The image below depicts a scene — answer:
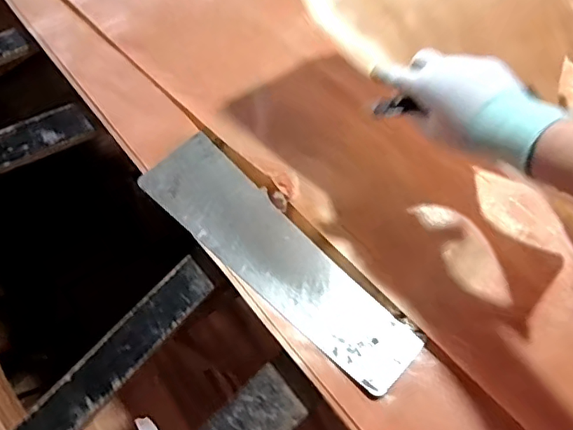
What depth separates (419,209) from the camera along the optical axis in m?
0.643

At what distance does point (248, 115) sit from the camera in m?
0.704

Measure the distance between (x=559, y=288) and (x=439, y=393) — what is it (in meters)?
0.185

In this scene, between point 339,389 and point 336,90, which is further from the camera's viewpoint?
point 336,90

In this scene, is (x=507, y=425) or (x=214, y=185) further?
(x=214, y=185)

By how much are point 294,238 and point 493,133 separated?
0.265m

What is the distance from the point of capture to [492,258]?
61.0cm

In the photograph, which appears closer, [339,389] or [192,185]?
[339,389]

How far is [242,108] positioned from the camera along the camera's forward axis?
2.325 feet

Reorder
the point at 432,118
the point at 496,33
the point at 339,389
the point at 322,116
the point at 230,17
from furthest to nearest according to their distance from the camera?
the point at 230,17, the point at 322,116, the point at 496,33, the point at 339,389, the point at 432,118

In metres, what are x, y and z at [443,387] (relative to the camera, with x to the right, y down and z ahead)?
(0.160, 0.176, 0.544)

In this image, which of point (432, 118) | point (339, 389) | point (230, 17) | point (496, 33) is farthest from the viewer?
point (230, 17)

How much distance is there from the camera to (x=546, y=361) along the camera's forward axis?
0.555 metres

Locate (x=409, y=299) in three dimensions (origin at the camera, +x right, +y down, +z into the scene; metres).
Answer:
(0.136, 0.093, 0.589)

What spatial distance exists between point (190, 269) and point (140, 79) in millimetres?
278

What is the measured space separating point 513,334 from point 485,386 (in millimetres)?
69

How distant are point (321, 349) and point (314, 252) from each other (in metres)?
0.113

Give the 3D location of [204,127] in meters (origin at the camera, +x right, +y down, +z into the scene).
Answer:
(-0.105, -0.112, 0.686)

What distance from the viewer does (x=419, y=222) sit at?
63.1 centimetres

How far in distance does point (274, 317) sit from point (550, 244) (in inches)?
12.99

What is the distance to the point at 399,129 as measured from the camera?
0.680 meters

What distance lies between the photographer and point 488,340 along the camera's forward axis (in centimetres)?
56.6

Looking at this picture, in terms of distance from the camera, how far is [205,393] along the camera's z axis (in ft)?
3.259
